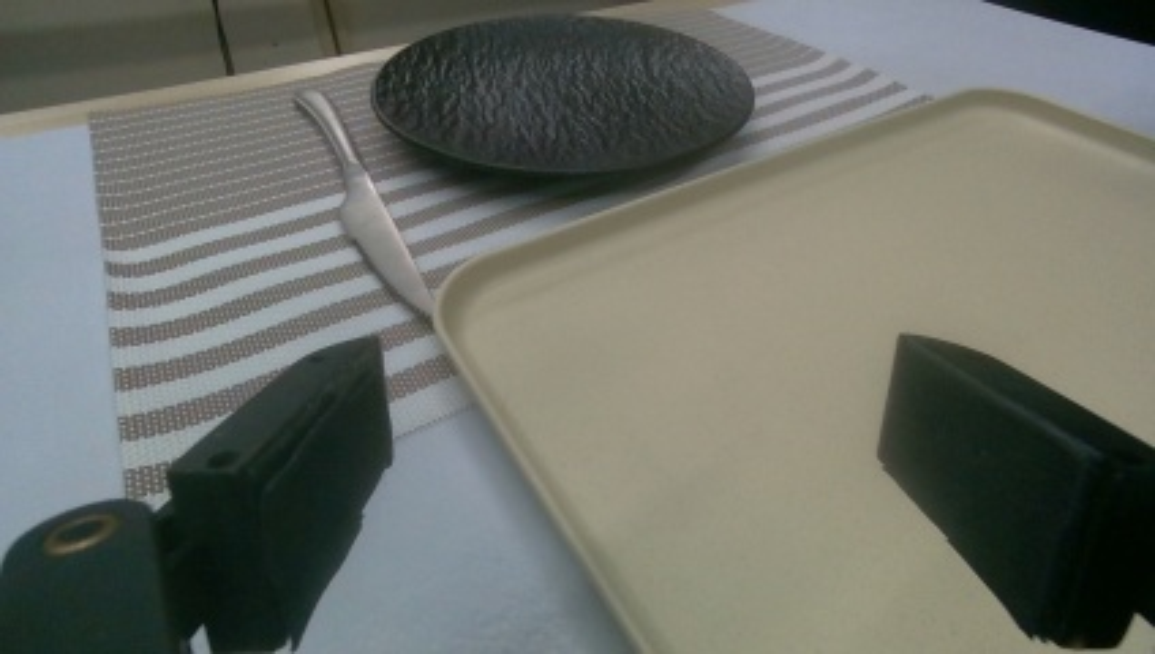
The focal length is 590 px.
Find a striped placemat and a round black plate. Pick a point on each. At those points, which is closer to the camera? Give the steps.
Striped placemat: pixel (243, 282), depth ≈ 23.5 cm
Round black plate: pixel (546, 94), depth ≈ 34.4 cm
Compare the depths: 23.5 < 34.4
Closer: striped placemat
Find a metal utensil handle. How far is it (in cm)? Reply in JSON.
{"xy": [314, 102], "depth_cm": 34.3}
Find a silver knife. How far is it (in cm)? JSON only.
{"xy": [371, 227], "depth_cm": 26.3}
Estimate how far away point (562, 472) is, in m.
0.178
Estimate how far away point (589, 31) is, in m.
0.391
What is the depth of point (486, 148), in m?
0.293
